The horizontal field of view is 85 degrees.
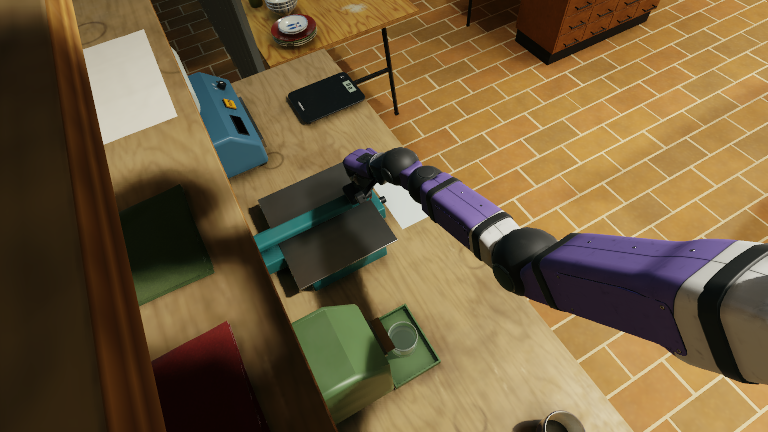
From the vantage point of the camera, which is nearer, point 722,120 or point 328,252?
point 328,252

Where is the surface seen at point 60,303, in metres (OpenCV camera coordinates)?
(-0.061, 0.017, 0.080)

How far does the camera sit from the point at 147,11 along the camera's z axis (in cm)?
83.1

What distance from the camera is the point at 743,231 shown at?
78.03 inches

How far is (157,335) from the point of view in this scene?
1.488 feet

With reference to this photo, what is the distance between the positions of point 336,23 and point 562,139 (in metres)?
1.382

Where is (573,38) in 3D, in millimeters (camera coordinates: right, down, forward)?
(1187, -1112, 2632)

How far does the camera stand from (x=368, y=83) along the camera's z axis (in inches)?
108.64

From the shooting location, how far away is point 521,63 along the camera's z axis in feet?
9.094

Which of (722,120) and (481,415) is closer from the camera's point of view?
(481,415)

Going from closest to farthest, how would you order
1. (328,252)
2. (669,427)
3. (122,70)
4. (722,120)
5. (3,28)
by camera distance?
(3,28)
(122,70)
(328,252)
(669,427)
(722,120)

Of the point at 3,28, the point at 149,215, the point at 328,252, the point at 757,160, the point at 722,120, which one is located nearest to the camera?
the point at 3,28

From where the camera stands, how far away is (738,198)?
2.085 m

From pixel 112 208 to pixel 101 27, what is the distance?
91.2 cm

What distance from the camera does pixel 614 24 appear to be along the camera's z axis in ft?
8.984

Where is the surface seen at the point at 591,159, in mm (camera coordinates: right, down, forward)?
(1127, -307, 2283)

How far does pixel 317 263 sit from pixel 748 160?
2.438m

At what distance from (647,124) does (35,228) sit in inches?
112.03

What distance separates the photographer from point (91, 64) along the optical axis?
742mm

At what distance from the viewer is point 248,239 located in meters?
0.515

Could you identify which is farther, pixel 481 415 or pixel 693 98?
pixel 693 98

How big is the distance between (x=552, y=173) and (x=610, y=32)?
1.312m

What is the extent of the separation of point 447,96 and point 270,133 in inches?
62.61
